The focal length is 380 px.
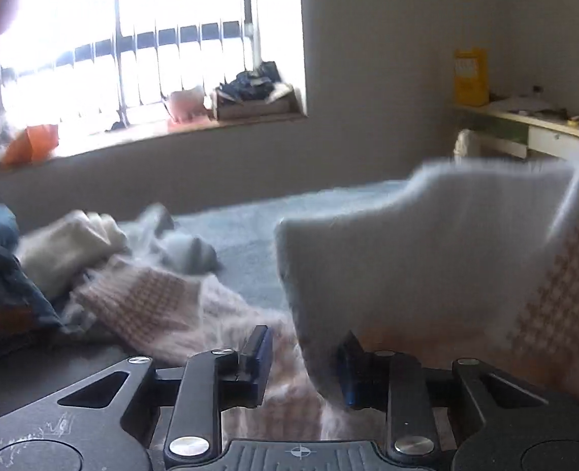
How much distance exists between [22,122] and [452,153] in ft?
6.983

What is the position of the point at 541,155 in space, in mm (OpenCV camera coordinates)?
(980, -324, 1231)

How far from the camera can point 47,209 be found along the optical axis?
133.3 cm

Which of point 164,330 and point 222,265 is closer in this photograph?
point 164,330

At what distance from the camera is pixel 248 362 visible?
10.4 cm

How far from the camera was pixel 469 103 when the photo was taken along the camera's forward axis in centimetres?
152.0

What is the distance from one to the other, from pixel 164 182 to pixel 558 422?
5.009 ft

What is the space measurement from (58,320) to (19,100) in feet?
6.337

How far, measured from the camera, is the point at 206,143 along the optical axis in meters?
1.470

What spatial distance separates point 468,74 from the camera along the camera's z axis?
147.2 centimetres

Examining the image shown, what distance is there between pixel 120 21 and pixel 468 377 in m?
2.298

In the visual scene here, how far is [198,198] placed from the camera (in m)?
1.513

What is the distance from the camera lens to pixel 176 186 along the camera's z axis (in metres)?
1.477

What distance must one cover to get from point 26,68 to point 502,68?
8.538 ft

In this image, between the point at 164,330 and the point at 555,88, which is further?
the point at 555,88

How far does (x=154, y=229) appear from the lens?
0.684 meters

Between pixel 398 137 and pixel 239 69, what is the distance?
3.301ft

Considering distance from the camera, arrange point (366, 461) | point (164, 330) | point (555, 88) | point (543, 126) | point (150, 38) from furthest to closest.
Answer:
point (150, 38) > point (555, 88) > point (543, 126) > point (164, 330) > point (366, 461)

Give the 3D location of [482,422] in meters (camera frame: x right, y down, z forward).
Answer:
(0.040, 0.038, 0.064)

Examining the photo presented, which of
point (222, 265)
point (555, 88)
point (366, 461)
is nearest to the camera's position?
point (366, 461)

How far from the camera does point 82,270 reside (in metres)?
0.594

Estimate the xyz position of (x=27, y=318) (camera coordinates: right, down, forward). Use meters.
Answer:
(-0.371, 0.113, 0.434)
